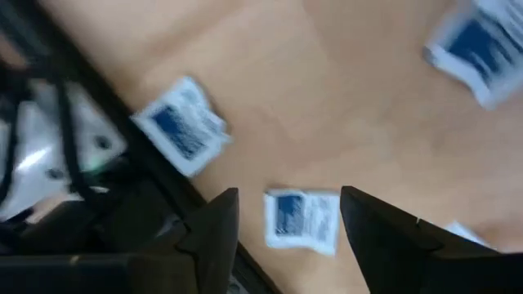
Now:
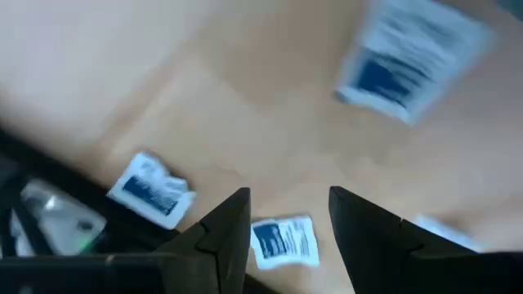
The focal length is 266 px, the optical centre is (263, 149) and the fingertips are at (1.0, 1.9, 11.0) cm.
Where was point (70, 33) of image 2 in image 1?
out of view
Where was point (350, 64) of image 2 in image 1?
[451, 20]
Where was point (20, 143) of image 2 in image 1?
[62, 33]
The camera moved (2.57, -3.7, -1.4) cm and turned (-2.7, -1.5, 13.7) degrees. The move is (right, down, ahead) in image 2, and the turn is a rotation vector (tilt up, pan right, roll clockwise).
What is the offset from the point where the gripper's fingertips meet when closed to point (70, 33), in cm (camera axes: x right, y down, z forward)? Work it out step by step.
In image 1: out of view, so can't triangulate
Depth by eye ≈ 11.9 cm
Right of the camera ≈ -8.8 cm
Down from the camera ≈ -5.3 cm
Offset = (right, down, depth) - fingertips = (-8.8, -5.3, 11.9) - (1.0, 1.9, 11.0) = (-9.8, -7.2, 0.9) cm
Between the fingers? no
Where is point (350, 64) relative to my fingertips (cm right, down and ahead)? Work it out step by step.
In image 1: (451, 20)
Lens distortion: small
Without the rotation = (451, 20) rotated by (2.7, 1.5, -13.7) degrees = (428, -42)
Shift in y = -42 - 64 = -106 px
Pixels from centre = -42 - 149 = -191 px
Depth = (focal length × move down - pixels from centre × move ahead) / shift = (266 × (-3.7) - (-191) × (-1.4)) / (-106) = (-984.2 - 267.4) / (-106) = -1251.6 / (-106) = 11.8 cm
Right of the camera = (x - centre x) × depth / focal length = (350 - 263) × 11.8 / 266 = 3.9 cm
Down from the camera = (y - centre y) × depth / focal length = (64 - 149) × 11.8 / 266 = -3.8 cm
Offset = (right, down, depth) - fingertips = (3.9, -3.8, 11.8) - (1.0, 1.9, 11.0) = (2.9, -5.7, 0.8) cm
Between the fingers? no
